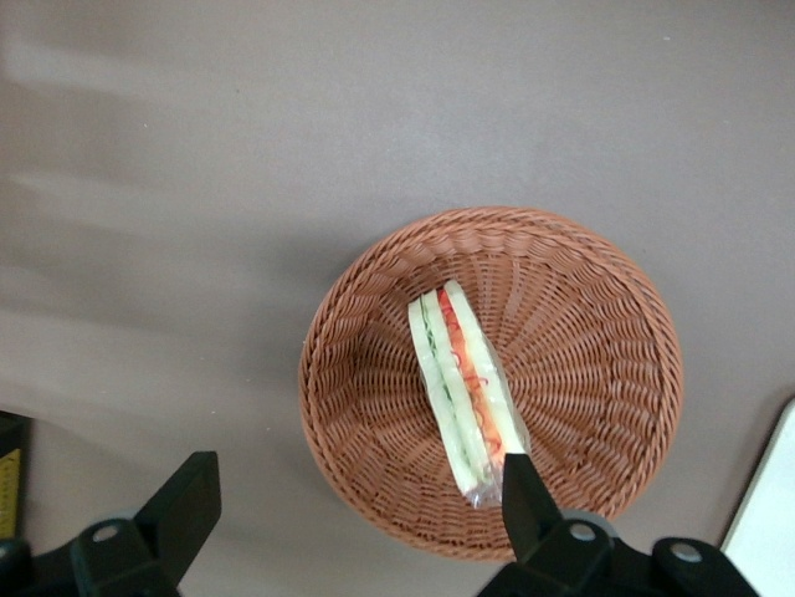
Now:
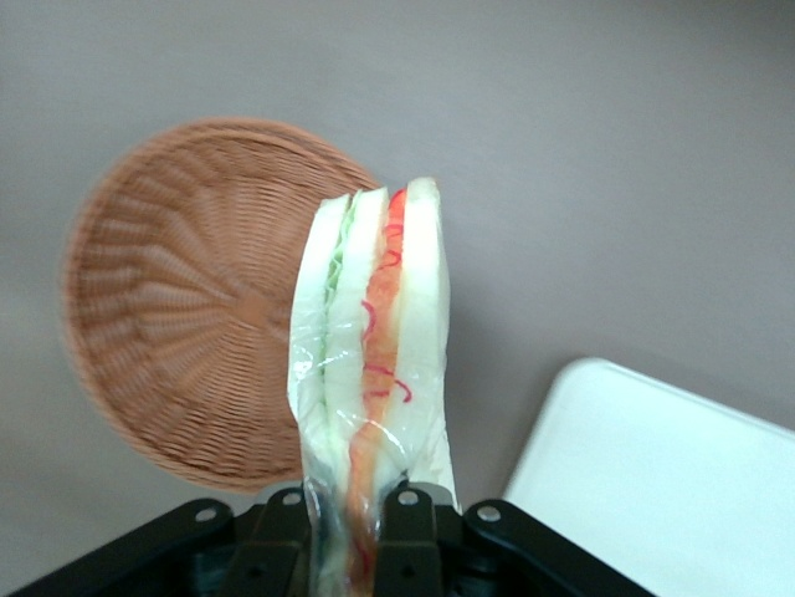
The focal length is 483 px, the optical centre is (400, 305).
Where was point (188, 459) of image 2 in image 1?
[437, 536]
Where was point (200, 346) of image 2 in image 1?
[425, 423]
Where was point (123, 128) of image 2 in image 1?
[321, 217]
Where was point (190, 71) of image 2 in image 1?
[388, 150]
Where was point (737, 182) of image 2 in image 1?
out of view
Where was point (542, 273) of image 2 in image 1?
[763, 311]
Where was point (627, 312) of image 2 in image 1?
out of view
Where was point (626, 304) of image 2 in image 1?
out of view
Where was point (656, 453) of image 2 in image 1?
out of view
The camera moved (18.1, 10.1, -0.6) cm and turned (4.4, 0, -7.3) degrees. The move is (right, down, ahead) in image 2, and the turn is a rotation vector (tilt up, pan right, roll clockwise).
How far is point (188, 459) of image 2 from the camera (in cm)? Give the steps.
Same point in image 1: (437, 536)
Lens distortion: small
With the camera's turn undone = (437, 536) rotated by (-4.4, 0, 7.3) degrees = (405, 586)
Parallax in x = 405 − 188 = 217 px
Pixels from centre = 405 − 400 = 5 px
Depth = (focal length × move right − pixels from centre × move ahead) ÷ parallax = (483 × 18.1 − 5 × (-0.6)) ÷ 217 = (8742.3 − (-3)) ÷ 217 = 8745.3 ÷ 217 = 40.3 cm
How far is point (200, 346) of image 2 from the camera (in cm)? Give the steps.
Same point in image 1: (425, 423)
Lens distortion: small
With the camera's turn undone = (425, 423) rotated by (-4.4, 0, 7.3) degrees = (408, 465)
Parallax in x = 408 − 200 = 208 px
Pixels from centre = 408 − 400 = 8 px
Depth = (focal length × move right − pixels from centre × move ahead) ÷ parallax = (483 × 18.1 − 8 × (-0.6)) ÷ 208 = (8742.3 − (-4.8)) ÷ 208 = 8747.1 ÷ 208 = 42.1 cm
